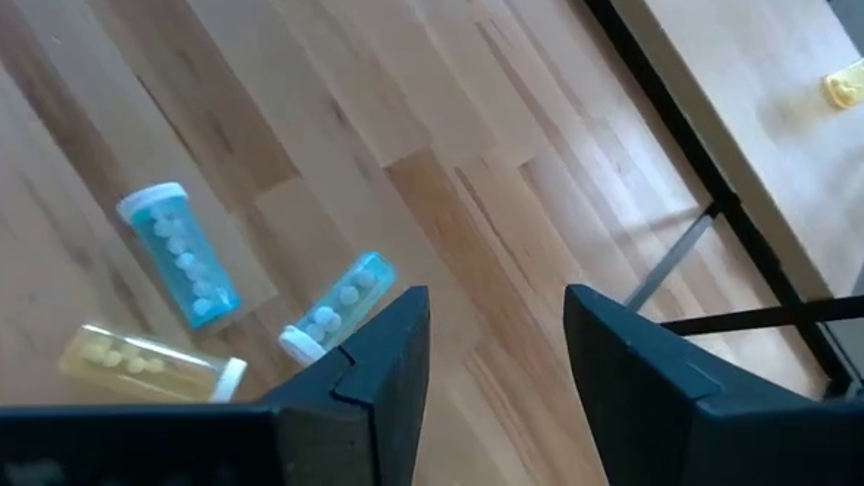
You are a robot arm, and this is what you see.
Q: Suppose the yellow bottle at (159, 373) gets towed away from the cap at (298, 344). Which side of the yellow bottle at (159, 373) is at the front, left or right?
a) right
b) left
A: b)
Q: Suppose the light blue bottle at (154, 209) leans over sideways onto the cap at (298, 344). Which side of the light blue bottle at (154, 209) should be propped, left or right, camera's view?
a) left
b) right
A: b)
Q: Gripper's trailing side when heading for the yellow bottle at (159, 373), camera view: left or right?
a) left
b) right
A: b)
Q: Suppose the image is mirrored across its vertical midline. Is the light blue bottle at (154, 209) then right or left of centre?
a) left
b) right
A: b)
